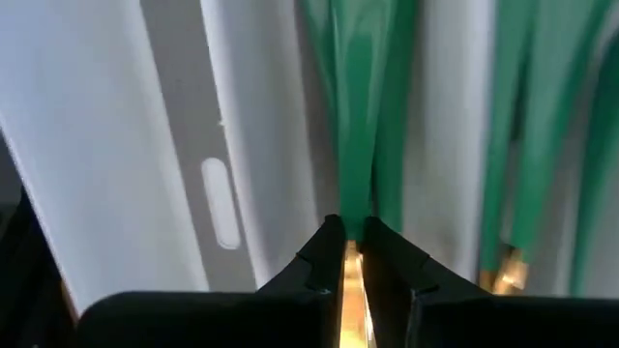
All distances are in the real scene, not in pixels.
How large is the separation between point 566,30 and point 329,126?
3.03 inches

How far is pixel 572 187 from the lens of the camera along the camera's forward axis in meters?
0.109

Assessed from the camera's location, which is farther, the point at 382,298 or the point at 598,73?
the point at 598,73

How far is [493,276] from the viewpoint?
0.118 m

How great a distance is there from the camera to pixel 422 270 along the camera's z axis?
0.066 meters

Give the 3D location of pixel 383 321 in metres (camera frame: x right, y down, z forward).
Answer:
(0.017, 0.034, 0.073)

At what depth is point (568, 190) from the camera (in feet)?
0.361

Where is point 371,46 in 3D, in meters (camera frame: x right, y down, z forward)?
(0.018, -0.038, 0.092)

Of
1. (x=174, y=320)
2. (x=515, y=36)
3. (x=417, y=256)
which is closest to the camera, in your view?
(x=174, y=320)

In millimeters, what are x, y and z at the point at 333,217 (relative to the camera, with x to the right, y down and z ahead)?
(7, 13, 103)

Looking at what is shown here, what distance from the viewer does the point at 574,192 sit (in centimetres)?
10.9

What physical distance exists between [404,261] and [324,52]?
0.070 m

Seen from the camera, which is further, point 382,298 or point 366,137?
point 366,137

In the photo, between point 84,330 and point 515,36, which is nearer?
point 84,330

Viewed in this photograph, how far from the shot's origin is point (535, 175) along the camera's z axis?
0.343ft

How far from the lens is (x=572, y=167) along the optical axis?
10.7 centimetres

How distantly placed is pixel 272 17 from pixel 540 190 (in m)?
0.107

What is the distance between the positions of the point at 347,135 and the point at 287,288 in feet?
0.175

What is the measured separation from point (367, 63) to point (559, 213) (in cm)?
9.1

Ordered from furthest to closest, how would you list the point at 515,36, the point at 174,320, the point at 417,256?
1. the point at 515,36
2. the point at 417,256
3. the point at 174,320

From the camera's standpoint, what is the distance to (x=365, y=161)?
98 millimetres

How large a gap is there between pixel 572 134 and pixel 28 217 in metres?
0.186

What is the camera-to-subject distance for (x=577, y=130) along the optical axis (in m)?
0.103
